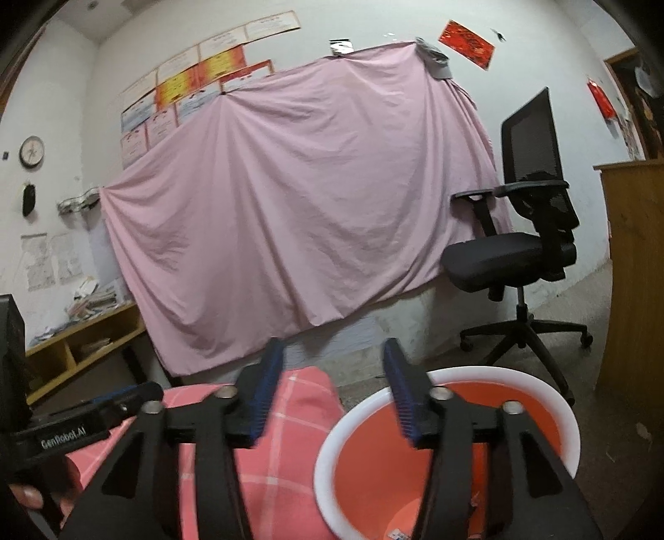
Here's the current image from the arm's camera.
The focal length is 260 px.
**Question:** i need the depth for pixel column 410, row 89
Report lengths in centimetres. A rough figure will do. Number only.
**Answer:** 90

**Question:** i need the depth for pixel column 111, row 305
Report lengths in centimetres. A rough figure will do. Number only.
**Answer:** 91

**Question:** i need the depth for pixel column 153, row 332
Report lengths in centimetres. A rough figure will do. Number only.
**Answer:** 100

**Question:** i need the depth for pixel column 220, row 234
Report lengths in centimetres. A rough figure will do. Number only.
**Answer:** 101

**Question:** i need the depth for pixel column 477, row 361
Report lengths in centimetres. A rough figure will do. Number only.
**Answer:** 93

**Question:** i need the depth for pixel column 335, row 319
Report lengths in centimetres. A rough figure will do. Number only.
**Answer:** 104

